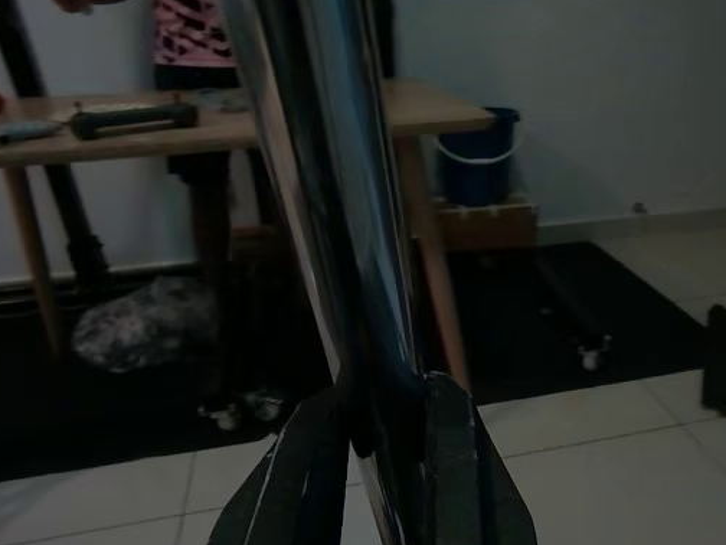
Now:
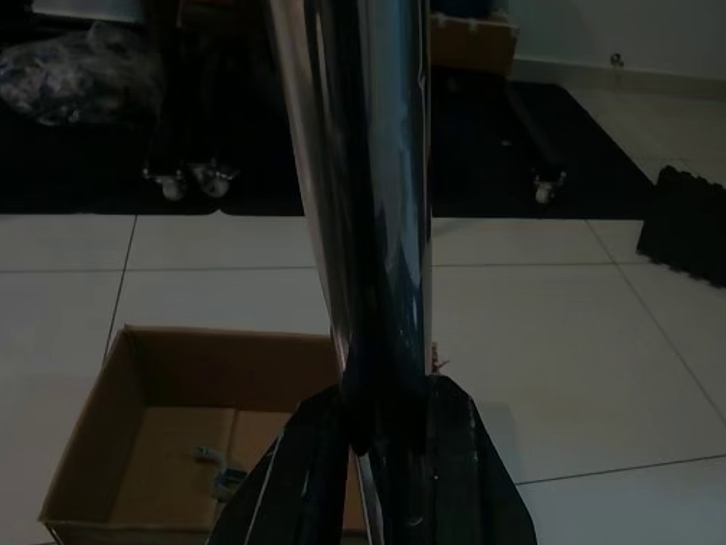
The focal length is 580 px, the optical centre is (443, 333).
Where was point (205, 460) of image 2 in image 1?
out of view
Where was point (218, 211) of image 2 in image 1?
[271, 434]
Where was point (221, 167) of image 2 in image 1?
[271, 392]
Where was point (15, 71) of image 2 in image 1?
[92, 330]
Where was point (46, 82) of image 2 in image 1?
[118, 336]
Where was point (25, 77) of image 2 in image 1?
[100, 333]
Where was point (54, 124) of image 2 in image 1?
[124, 371]
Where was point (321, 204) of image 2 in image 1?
on the gripper
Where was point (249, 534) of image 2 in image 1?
on the gripper
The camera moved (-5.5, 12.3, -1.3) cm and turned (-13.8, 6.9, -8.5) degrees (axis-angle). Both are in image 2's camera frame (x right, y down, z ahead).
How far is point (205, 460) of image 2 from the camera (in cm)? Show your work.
Match in image 1: out of view, so can't triangulate
Estimated depth ≈ 89.8 cm
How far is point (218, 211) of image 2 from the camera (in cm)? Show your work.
Match in image 1: (271, 434)
Lens distortion: small
With the camera's turn undone = (271, 434) rotated by (13.8, -6.9, 8.5) degrees = (190, 262)
Shift in y = 262 - 211 = 51 px
Pixels from centre = 262 - 333 = -71 px
Depth = (focal length · move down - pixels from centre · move ahead) / shift = (580 · 12.3 - (-71) · (-1.3)) / 51 = (7134 - 92.3) / 51 = 7041.7 / 51 = 138.1 cm
